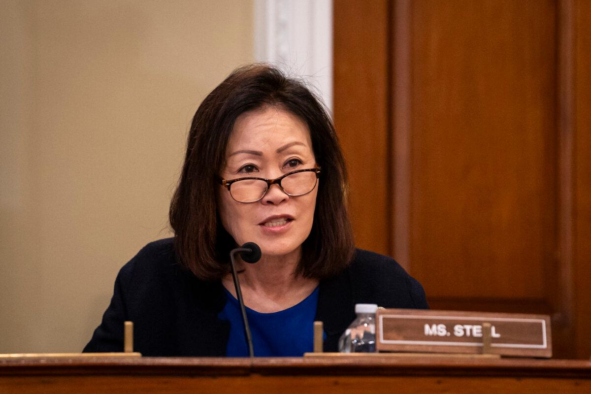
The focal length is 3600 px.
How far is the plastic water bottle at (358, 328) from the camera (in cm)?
447.7
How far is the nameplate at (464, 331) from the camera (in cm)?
435.0
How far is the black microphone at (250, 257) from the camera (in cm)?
453.5
